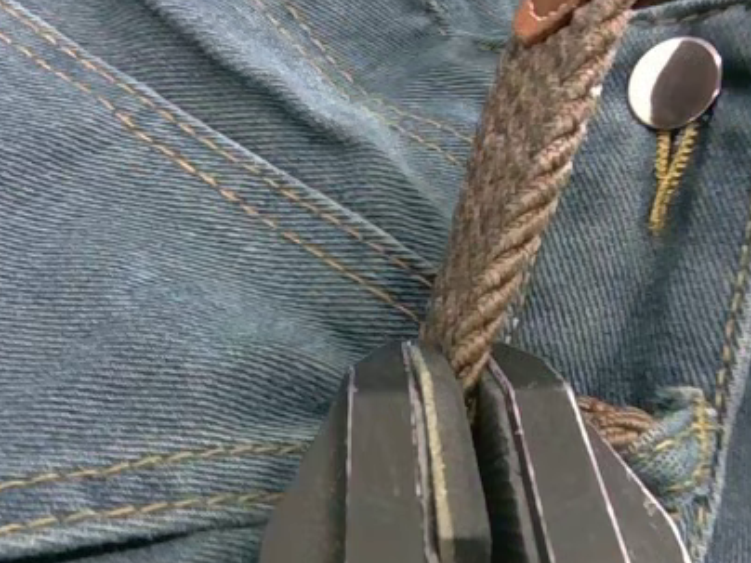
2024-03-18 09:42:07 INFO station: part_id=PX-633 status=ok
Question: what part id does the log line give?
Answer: the part id is PX-633.

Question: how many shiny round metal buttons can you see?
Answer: there's one shiny round metal button.

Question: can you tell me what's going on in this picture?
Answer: a dark gripper is closed around a brown braided cord lying on blue denim with tan stitching, with a shiny metal button near the top right.

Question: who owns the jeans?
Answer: i can't tell who owns them from a photo.

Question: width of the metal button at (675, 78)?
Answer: 0.016 m

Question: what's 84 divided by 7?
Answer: it's 12

